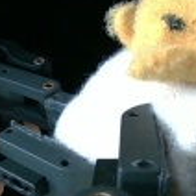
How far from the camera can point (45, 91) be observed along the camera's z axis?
0.17 metres

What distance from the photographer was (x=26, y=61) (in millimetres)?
191

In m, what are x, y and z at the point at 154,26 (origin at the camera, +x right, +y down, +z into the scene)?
(0.015, -0.019, 0.106)

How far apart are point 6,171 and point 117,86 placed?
1.98 inches

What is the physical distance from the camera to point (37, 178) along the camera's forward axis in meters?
0.14

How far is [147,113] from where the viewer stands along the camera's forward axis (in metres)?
0.10

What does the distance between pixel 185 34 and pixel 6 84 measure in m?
0.10

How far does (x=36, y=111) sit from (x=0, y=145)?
4.0cm

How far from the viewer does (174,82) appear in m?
0.11

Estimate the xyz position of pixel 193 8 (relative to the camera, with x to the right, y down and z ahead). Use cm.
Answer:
(2.3, -2.2, 9.7)

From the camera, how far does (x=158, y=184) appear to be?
7.5 cm

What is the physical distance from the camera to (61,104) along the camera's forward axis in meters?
0.17

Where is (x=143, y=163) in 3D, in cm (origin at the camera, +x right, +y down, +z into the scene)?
(0.9, 1.3, 7.8)

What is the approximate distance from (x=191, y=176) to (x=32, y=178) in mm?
61

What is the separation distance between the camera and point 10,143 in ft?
0.46

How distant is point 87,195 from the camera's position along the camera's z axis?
0.07 m
